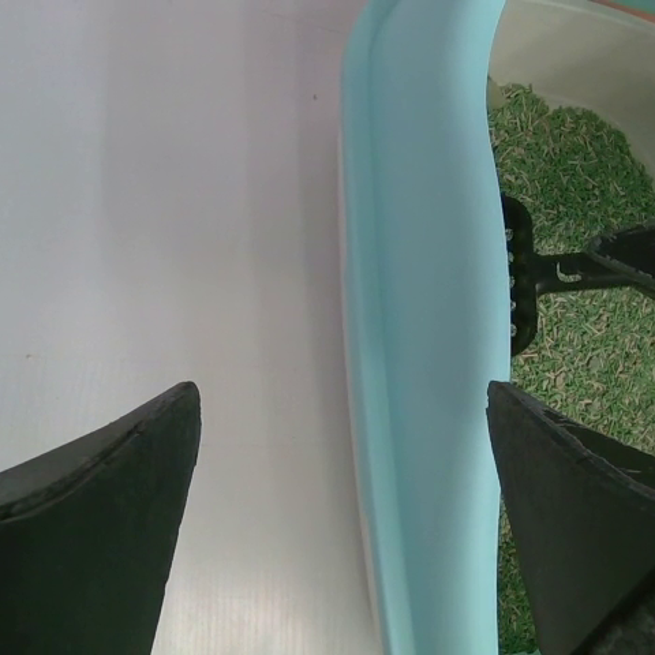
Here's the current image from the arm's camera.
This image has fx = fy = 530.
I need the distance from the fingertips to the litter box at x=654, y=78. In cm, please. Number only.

38

